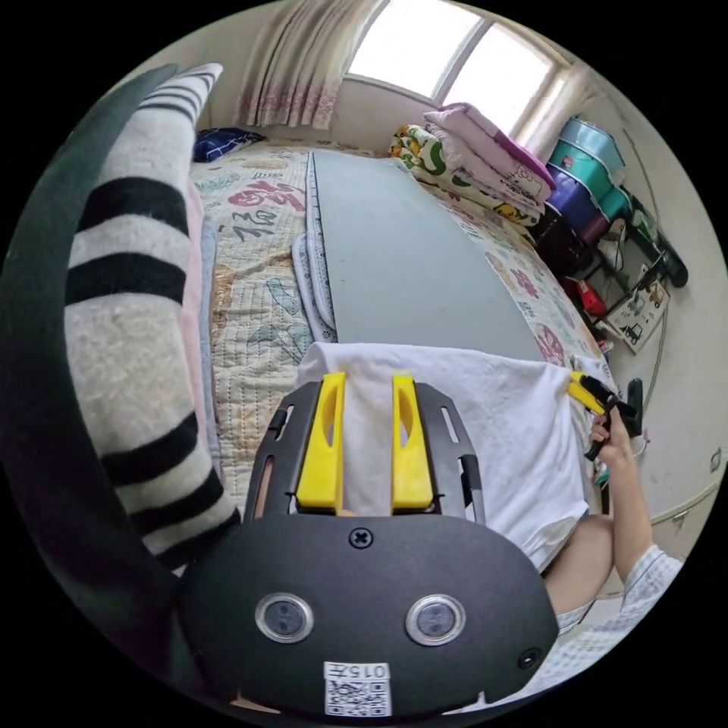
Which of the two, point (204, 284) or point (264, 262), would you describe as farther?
point (264, 262)

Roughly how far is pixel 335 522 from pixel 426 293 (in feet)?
1.36

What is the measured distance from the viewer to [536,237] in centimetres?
130.2

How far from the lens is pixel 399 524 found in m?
0.05

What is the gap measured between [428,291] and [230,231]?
17.80 inches

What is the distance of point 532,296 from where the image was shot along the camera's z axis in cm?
67.4

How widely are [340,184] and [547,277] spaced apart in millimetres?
1295

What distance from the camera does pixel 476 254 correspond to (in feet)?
1.94

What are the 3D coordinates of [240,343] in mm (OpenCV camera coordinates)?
(-177, -40, 268)

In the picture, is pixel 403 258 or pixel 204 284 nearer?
pixel 204 284

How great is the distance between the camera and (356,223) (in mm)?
447

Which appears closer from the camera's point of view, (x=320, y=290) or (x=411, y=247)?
(x=320, y=290)

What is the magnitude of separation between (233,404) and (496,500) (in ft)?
1.27

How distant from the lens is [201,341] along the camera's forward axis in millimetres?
188

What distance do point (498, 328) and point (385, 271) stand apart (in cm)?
28.8

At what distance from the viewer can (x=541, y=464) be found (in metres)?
0.29

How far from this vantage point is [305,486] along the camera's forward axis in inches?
2.53

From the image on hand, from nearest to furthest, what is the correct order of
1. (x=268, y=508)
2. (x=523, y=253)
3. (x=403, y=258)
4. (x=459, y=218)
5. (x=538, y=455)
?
(x=268, y=508) < (x=538, y=455) < (x=403, y=258) < (x=459, y=218) < (x=523, y=253)

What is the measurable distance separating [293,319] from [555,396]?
574 millimetres

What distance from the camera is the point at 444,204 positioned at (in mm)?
844

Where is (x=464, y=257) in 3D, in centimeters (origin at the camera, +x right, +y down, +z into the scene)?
(29.3, -33.8, 54.1)

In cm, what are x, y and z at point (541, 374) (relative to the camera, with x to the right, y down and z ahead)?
(38.2, 0.6, 37.0)

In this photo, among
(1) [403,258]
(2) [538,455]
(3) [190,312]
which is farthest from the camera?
(1) [403,258]
